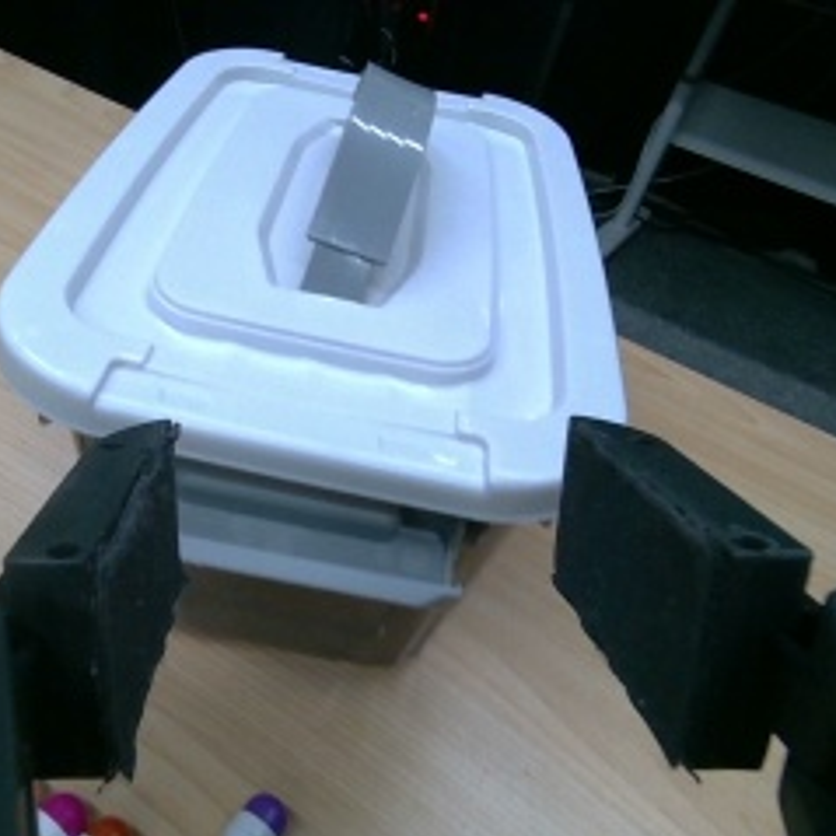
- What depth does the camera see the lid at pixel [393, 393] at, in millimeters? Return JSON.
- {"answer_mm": 206}
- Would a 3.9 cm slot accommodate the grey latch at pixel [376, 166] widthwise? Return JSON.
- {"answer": true}
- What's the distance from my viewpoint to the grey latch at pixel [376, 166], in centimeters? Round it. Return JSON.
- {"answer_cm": 23}
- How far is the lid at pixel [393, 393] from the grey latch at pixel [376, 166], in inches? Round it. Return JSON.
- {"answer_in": 3}
